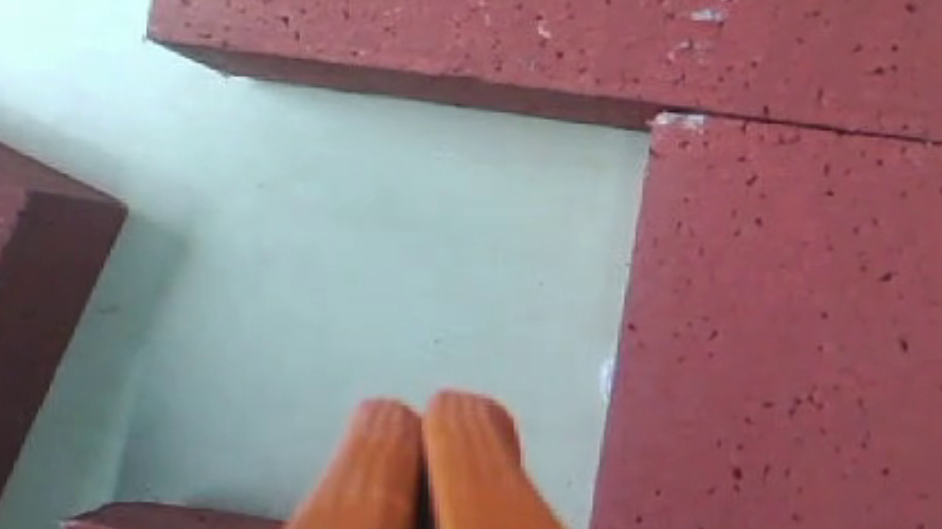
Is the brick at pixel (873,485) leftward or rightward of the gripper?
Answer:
Right.
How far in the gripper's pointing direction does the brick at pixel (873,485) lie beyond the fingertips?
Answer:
About 8.7 cm.
